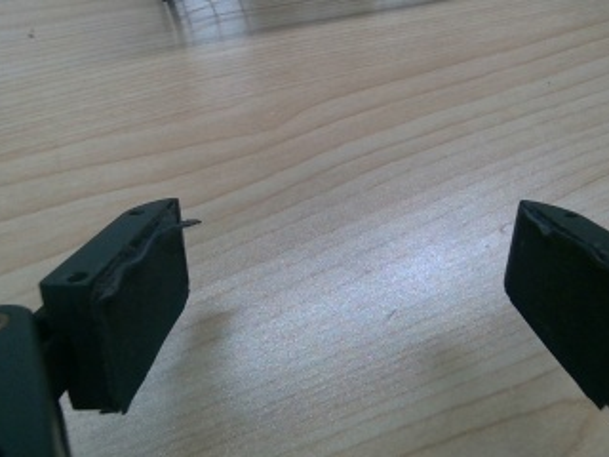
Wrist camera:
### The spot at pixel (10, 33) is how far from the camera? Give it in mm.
180

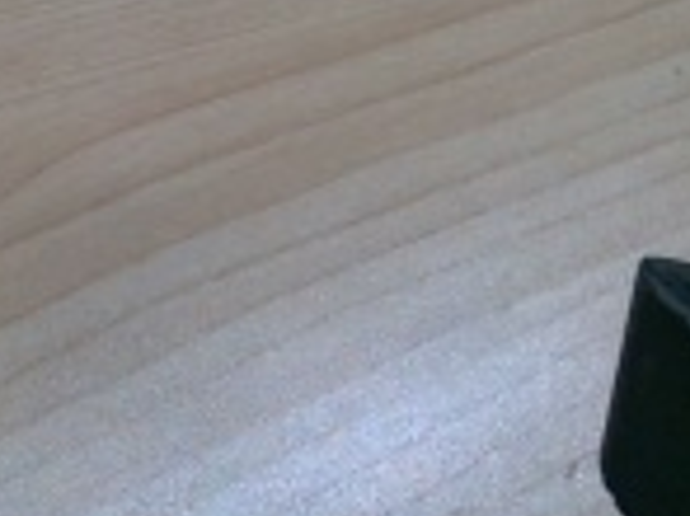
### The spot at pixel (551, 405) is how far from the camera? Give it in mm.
146

